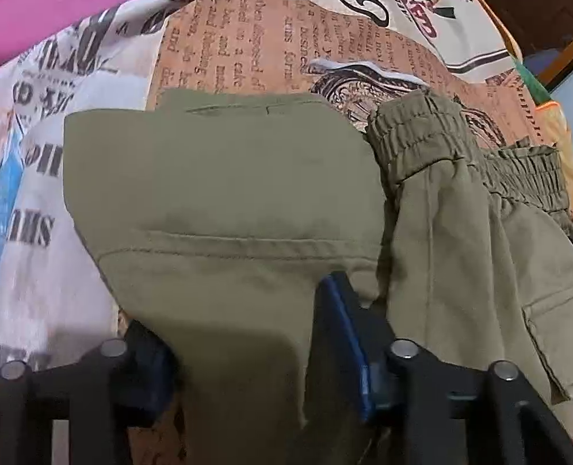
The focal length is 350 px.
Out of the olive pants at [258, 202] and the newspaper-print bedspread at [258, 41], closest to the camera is the olive pants.
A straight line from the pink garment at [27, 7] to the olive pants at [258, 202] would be 26.4 centimetres long.
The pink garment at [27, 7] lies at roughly 18.1 centimetres from the camera.
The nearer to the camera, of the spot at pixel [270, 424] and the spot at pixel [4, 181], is the spot at pixel [270, 424].
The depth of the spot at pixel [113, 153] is 10.8 centimetres.
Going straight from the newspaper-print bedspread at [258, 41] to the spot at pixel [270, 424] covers 21.5 centimetres.
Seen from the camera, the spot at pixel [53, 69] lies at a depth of 16.2 centimetres.
